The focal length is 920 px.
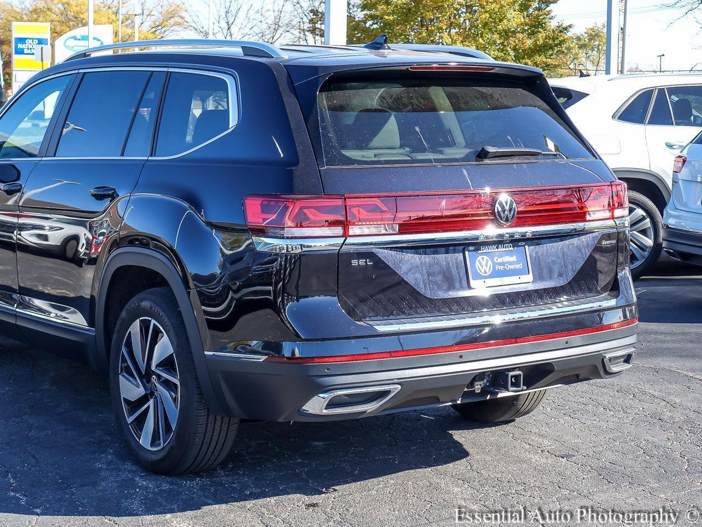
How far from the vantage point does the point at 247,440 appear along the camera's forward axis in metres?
4.49

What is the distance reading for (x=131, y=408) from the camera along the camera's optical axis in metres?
4.18

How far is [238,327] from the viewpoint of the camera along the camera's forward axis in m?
3.45

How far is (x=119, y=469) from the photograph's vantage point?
410cm

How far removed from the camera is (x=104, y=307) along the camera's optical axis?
4264 millimetres

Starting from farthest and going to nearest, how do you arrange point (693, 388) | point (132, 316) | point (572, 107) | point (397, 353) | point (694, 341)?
point (572, 107) > point (694, 341) > point (693, 388) > point (132, 316) > point (397, 353)

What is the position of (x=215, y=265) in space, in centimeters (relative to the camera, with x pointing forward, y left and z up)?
(351, 51, -1)

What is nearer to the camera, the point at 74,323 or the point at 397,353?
the point at 397,353

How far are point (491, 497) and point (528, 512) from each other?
0.20m

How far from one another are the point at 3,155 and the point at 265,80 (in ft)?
7.59

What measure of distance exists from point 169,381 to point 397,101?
150 cm

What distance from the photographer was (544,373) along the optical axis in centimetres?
374

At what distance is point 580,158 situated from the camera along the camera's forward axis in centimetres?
401

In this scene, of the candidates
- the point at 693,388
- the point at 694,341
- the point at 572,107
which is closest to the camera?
the point at 693,388

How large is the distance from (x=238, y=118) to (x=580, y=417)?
2487 millimetres

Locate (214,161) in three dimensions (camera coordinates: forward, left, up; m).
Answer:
(3.69, 0.55, 0.41)

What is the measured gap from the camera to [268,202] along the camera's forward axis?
133 inches

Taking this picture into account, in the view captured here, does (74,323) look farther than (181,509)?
Yes

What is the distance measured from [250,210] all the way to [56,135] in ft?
6.24

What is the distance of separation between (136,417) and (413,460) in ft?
4.17

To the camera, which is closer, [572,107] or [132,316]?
[132,316]

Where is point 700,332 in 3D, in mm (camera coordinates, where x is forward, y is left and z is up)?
(6964, -2630, -516)

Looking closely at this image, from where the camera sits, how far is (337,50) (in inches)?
166
